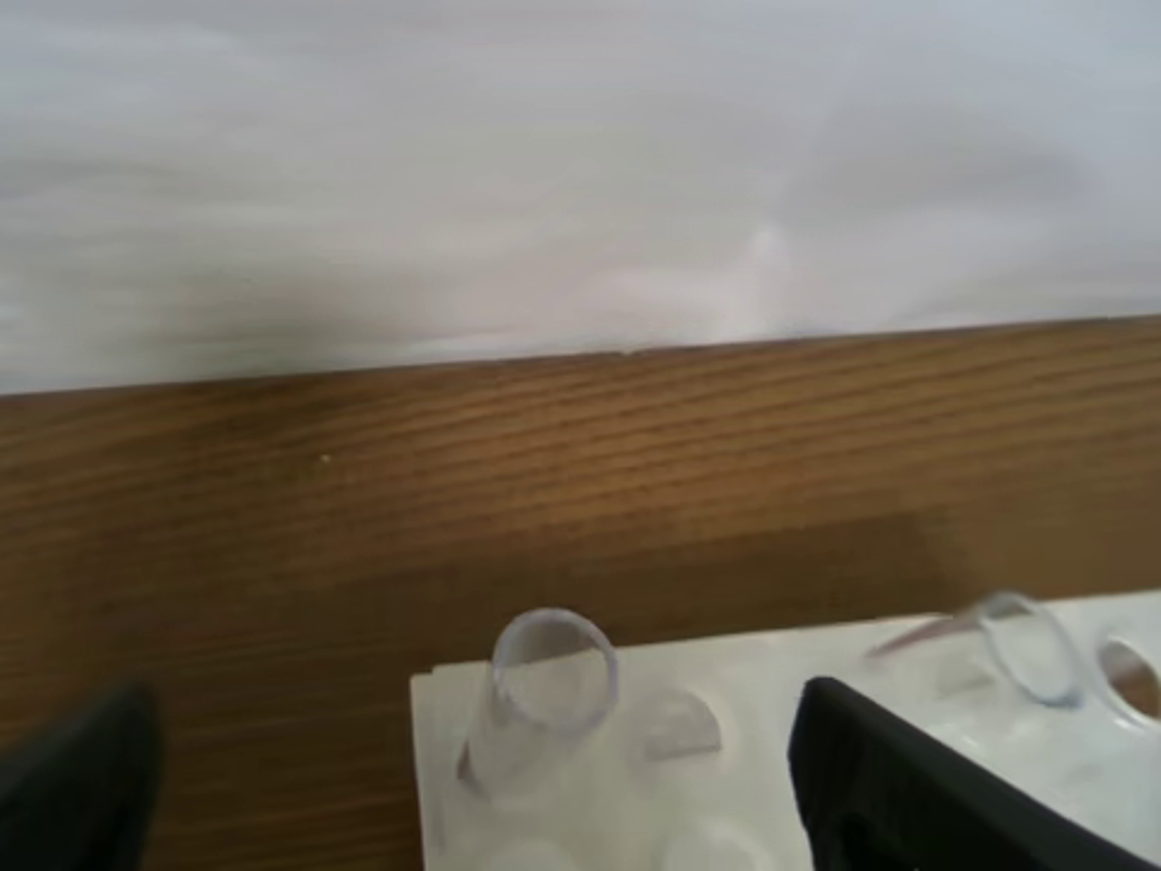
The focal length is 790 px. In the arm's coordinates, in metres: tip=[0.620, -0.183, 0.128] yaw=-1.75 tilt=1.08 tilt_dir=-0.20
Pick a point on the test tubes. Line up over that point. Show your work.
Test tubes: at (533, 698)
Spot straight below the gripper: (463, 797)
Error right in the picture ≈ 0.012 m
Error up in the picture ≈ 0.017 m
Picture right, in the arm's axes = (cos(yaw), sin(yaw)) = (cos(-1.75), sin(-1.75)) = (-0.178, -0.984)
Picture up, in the arm's axes = (-sin(yaw), cos(yaw)) = (0.984, -0.178)
Move = error right * picture right + error up * picture up = 0.012 * (-0.178, -0.984) + 0.017 * (0.984, -0.178) = (0.015, -0.015) m
Target = tip + move = (0.620, -0.183) + (0.015, -0.015) = (0.635, -0.198) m
Length of the move = sqrt(0.015^2 + (-0.015)^2) = 0.021 m
Lined up before the move (within 0.02 m)? 0.021 >= 0.02, so no
